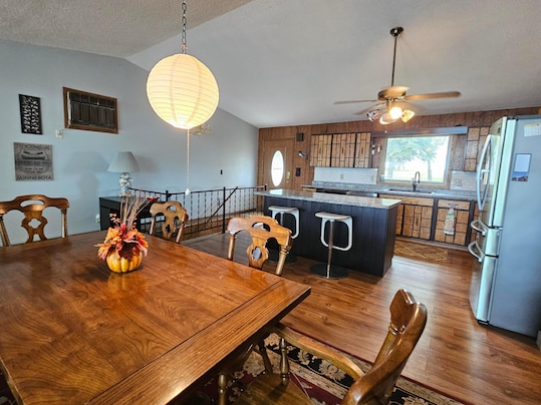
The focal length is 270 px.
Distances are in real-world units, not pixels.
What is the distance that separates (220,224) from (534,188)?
16.0 feet

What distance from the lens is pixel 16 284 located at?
1.24 m

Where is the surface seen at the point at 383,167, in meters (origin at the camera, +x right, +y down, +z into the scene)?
(2.38, -0.73, 5.76)

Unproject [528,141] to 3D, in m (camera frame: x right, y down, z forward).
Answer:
(1.97, -0.47, 2.13)

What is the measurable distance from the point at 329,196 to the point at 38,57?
4.48 meters

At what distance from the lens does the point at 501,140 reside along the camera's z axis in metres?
2.25

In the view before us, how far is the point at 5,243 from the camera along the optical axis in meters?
1.86

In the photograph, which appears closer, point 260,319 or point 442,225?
point 260,319

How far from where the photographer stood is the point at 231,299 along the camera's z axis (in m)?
1.21

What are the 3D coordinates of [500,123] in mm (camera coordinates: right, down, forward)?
(1928, -664, 2330)

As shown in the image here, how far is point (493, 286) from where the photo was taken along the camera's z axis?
234 centimetres

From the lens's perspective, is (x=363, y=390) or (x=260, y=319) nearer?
(x=363, y=390)

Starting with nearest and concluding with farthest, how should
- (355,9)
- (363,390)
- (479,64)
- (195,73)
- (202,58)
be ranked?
(363,390)
(195,73)
(355,9)
(479,64)
(202,58)

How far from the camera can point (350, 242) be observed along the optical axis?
3.22 m

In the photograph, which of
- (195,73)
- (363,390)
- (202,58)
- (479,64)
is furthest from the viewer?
(202,58)

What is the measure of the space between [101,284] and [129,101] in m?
4.35

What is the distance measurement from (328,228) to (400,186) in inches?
106

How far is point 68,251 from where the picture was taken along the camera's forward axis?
1716 millimetres

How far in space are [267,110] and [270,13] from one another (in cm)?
310

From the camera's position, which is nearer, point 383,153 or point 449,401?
point 449,401

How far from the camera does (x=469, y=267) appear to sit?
12.5 feet

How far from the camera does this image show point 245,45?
365 centimetres

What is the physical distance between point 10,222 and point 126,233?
3539 millimetres
